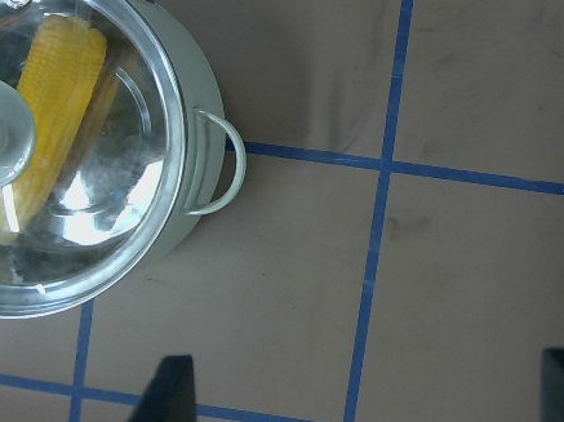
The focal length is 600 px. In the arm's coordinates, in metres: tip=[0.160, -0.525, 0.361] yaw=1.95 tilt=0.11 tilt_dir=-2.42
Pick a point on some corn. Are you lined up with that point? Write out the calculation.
Corn: at (67, 49)
Spot straight below the gripper: (351, 218)
Offset right in the picture ≈ -0.201 m
Offset up in the picture ≈ 0.135 m
Picture right, in the arm's axes = (cos(yaw), sin(yaw)) = (cos(1.95), sin(1.95)) = (-0.370, 0.929)
Picture up, in the arm's axes = (-sin(yaw), cos(yaw)) = (-0.929, -0.370)
Move = offset right · picture right + offset up · picture up = -0.201 · (-0.370, 0.929) + 0.135 · (-0.929, -0.370) = (-0.051, -0.237) m
Goal = tip + move = (0.160, -0.525) + (-0.051, -0.237) = (0.109, -0.762) m
Length of the move = √((-0.051)² + (-0.237)²) = 0.242 m
Lined up (within 0.02 m)? 0.242 ≥ 0.02, so no
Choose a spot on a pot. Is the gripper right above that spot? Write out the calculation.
Pot: at (65, 129)
Spot straight below the gripper: (351, 218)
Offset right in the picture ≈ -0.210 m
Offset up in the picture ≈ 0.078 m
Picture right, in the arm's axes = (cos(yaw), sin(yaw)) = (cos(1.95), sin(1.95)) = (-0.370, 0.929)
Picture up, in the arm's axes = (-sin(yaw), cos(yaw)) = (-0.929, -0.370)
Move = offset right · picture right + offset up · picture up = -0.210 · (-0.370, 0.929) + 0.078 · (-0.929, -0.370) = (0.005, -0.224) m
Goal = tip + move = (0.160, -0.525) + (0.005, -0.224) = (0.165, -0.749) m
Length of the move = √(0.005² + (-0.224)²) = 0.224 m
Lined up (within 0.02 m)? 0.224 ≥ 0.02, so no
